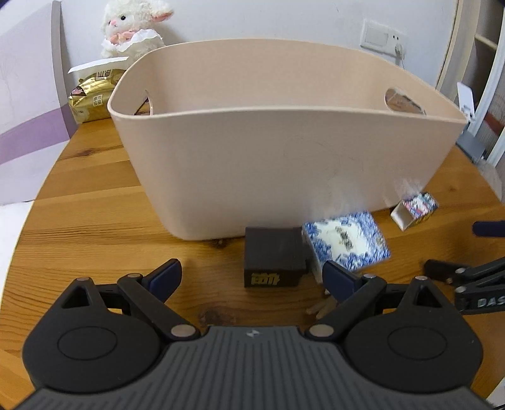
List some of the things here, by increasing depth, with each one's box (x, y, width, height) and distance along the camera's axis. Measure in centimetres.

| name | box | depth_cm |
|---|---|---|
| beige plastic bin | [108, 39, 358, 201] | 10.0 |
| black box | [244, 227, 63, 60] | 14.4 |
| small colorful box | [303, 212, 87, 71] | 16.3 |
| small colorful box | [391, 192, 47, 39] | 18.4 |
| gold foil package | [68, 69, 58, 55] | 29.3 |
| white wall socket | [360, 20, 48, 38] | 46.3 |

